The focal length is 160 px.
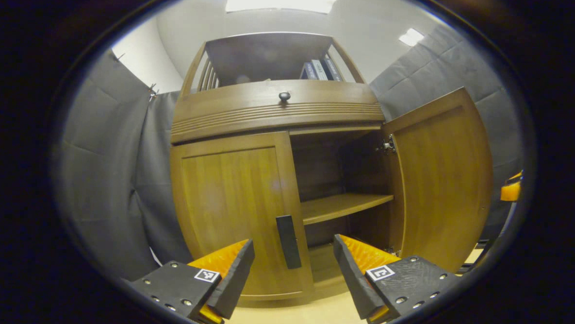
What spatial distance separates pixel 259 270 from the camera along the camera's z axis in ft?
0.917

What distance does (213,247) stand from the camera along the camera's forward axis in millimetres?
270

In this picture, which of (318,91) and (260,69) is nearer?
(318,91)

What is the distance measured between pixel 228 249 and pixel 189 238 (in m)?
0.247

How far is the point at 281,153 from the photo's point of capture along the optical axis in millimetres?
332

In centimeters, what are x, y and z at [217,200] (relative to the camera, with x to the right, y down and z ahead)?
(-14.6, 9.0, 29.1)

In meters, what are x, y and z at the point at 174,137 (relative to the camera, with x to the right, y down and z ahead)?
(-0.274, -0.068, 0.302)

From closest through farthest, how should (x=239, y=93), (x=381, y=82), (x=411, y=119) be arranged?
(x=411, y=119), (x=239, y=93), (x=381, y=82)

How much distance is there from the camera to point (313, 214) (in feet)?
1.237

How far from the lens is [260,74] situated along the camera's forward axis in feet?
2.571

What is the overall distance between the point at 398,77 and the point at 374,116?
2.861 ft

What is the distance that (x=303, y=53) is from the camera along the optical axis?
0.625 metres

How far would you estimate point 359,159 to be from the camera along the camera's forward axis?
546 millimetres

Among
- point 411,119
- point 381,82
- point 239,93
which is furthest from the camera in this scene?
point 381,82

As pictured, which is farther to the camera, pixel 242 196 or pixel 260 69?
pixel 260 69

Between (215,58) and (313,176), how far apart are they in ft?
2.810

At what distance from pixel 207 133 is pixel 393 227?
23.00 inches

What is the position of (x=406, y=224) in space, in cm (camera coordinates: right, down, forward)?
(31.7, 18.9, 29.2)

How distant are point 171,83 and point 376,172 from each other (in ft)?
9.668

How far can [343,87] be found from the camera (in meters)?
0.396

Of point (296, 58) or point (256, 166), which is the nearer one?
point (256, 166)

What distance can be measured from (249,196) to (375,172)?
1.302 feet

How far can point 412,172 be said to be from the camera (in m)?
0.289
